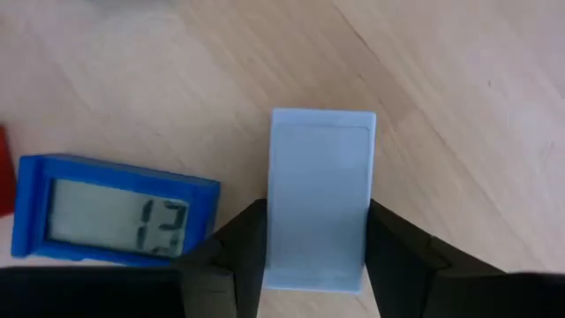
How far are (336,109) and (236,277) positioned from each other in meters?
0.067

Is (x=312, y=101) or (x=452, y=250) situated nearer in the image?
(x=452, y=250)

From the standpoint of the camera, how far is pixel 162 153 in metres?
0.103

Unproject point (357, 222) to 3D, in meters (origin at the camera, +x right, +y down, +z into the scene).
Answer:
(0.024, 0.020, 0.094)

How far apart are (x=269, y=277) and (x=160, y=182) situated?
48 mm

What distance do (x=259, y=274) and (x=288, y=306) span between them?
0.032 meters

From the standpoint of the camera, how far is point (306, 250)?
0.312 ft

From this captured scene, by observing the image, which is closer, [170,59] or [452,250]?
[452,250]

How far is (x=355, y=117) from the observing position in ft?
0.302

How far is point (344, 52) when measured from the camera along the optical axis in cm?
10.2

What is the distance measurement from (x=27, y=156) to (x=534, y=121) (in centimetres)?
17.9

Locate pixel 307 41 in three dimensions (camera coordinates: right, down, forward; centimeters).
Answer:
(0.8, -4.3, 10.1)

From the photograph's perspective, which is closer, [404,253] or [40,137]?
[404,253]

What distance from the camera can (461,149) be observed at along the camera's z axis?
0.354 feet

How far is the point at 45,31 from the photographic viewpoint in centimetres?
9.7

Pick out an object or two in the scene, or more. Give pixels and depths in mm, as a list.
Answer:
- small display [116, 212]: 94 mm

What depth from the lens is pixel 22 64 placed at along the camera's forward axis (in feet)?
0.321

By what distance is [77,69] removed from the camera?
9.9 centimetres
